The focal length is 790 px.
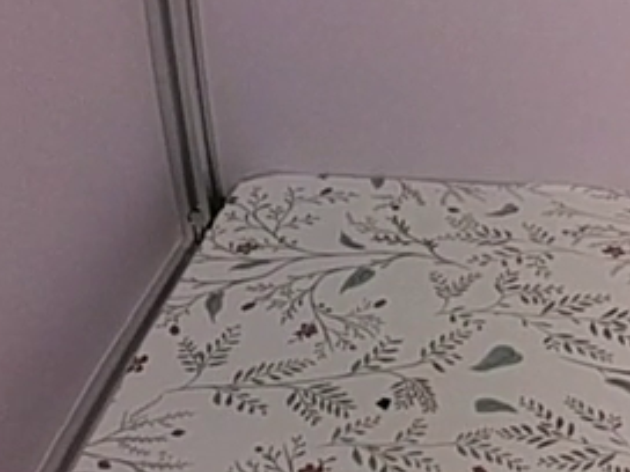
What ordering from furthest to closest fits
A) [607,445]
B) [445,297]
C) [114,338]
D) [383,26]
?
[383,26] > [114,338] > [445,297] > [607,445]

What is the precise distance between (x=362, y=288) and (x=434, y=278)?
4.9 cm

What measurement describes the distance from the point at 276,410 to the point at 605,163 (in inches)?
13.09

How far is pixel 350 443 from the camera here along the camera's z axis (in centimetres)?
40.5

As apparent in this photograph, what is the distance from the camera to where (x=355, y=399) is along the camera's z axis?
0.432 m

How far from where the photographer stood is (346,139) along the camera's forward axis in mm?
636

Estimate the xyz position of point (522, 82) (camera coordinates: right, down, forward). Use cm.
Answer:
(15.4, -11.7, 57.2)

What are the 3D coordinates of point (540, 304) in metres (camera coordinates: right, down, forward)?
(0.143, 0.043, 0.487)

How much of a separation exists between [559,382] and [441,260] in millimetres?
140

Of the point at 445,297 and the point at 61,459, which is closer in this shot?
the point at 61,459

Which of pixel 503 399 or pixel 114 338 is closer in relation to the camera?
pixel 503 399

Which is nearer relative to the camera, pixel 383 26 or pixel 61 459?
pixel 61 459

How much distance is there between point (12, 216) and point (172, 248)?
0.226 metres

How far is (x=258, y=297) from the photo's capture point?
521 millimetres

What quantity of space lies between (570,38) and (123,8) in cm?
32.3

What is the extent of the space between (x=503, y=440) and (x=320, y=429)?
9.8 cm

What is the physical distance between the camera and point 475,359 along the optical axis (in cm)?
44.8

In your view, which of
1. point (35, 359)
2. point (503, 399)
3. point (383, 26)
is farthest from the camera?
point (383, 26)

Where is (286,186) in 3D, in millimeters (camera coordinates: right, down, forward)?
(-24, -40, 643)

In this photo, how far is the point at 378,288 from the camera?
51.8 centimetres

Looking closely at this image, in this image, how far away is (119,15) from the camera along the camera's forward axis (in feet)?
1.751

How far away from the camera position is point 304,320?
49.6 cm

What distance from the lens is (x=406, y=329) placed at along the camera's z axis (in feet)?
1.567
